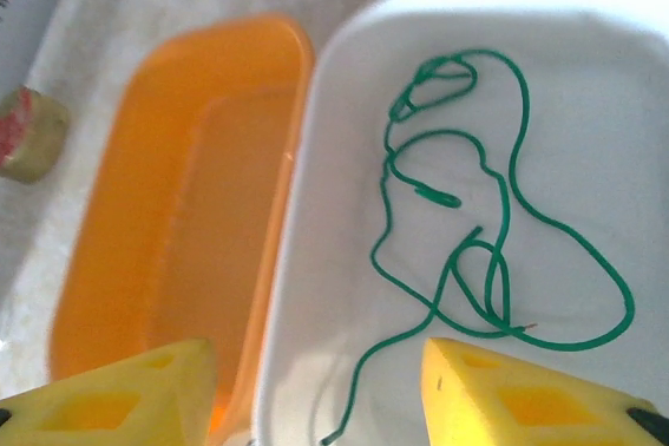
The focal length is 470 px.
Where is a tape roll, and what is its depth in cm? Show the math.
Location: (20, 135)
Endpoints: (7, 178), (42, 94)
Size in the image = √((42 - 7)² + (178 - 94)²) = 91 px
Actual size ≈ 9.3 cm
Distance from the camera = focal length · actual size / size in the image = 470 · 9.3 / 91 = 48.0 cm
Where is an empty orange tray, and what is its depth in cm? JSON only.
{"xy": [115, 288], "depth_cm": 31.4}
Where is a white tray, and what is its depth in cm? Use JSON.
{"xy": [598, 5], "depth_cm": 19.0}
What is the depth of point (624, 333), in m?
0.186
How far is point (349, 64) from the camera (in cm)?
23.8
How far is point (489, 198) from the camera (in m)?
0.232
